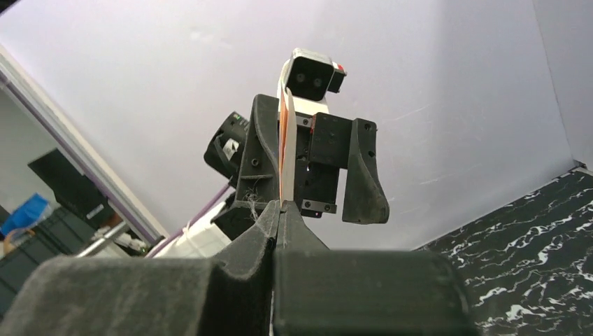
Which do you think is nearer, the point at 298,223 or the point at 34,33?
the point at 298,223

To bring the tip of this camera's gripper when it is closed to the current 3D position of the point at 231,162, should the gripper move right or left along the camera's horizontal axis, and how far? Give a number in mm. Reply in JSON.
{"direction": "left", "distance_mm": 68}

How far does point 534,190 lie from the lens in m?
0.754

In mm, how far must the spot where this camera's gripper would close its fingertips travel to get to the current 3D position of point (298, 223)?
41

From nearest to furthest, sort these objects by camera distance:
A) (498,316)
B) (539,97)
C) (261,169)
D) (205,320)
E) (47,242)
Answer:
(205,320), (261,169), (498,316), (539,97), (47,242)

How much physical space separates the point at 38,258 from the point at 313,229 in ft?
7.773

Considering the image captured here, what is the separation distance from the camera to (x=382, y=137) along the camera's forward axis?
739mm

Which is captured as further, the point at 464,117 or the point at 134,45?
the point at 464,117

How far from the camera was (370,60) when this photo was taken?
0.676 meters

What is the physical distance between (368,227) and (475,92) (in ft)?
1.389

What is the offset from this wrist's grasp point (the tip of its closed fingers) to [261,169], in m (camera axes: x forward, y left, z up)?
(0.113, 0.023, 0.019)

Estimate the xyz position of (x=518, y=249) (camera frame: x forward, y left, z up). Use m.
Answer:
(0.642, -0.474, -0.168)

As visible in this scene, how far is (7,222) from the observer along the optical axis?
2353mm

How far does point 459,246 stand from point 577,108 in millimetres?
412

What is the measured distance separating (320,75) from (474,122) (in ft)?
1.966

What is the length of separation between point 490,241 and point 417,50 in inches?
18.46

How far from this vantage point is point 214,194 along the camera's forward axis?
0.778 m

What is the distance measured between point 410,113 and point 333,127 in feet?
1.618

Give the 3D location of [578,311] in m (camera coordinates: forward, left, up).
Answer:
(0.500, -0.468, -0.232)

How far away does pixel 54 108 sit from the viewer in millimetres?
680

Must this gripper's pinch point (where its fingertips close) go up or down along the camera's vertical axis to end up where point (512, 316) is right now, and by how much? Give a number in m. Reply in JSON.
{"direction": "down", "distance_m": 0.245}

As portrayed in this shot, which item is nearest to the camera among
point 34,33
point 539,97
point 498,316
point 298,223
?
point 298,223

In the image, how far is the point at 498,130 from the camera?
0.743 meters

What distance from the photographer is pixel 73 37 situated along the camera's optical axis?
0.640 metres

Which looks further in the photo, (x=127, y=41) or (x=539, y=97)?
(x=539, y=97)

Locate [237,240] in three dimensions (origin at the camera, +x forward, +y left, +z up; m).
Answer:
(0.094, 0.018, -0.021)

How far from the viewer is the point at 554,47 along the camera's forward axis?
0.658 metres
